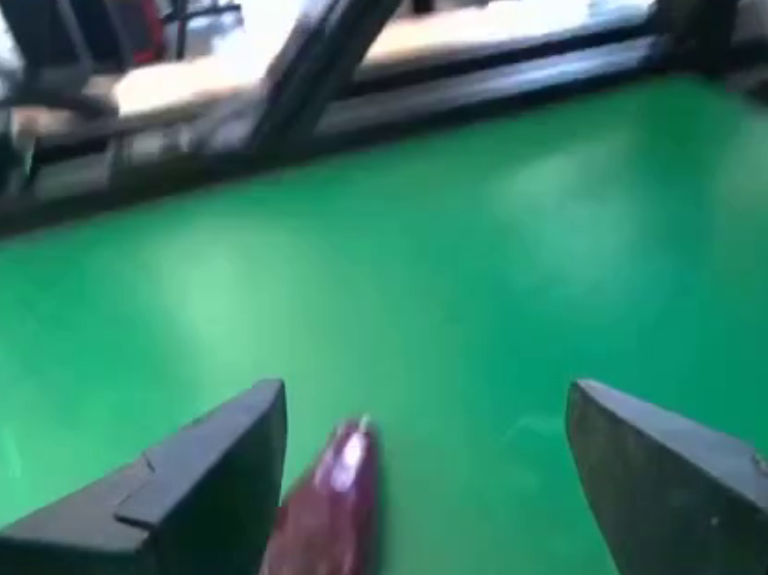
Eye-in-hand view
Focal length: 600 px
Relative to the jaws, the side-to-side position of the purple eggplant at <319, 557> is 2.2 cm left.
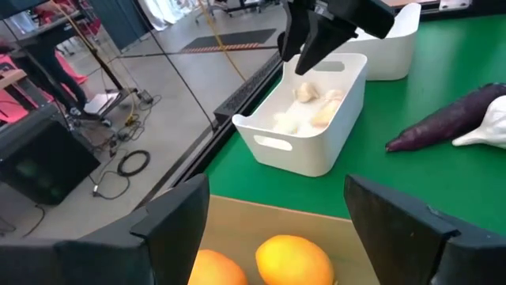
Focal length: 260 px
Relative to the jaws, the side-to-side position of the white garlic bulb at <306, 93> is 8.0 cm right.
